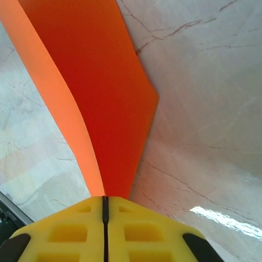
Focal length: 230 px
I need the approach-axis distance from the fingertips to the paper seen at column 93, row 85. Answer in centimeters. Still 1.8 cm.
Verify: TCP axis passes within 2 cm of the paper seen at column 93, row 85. no
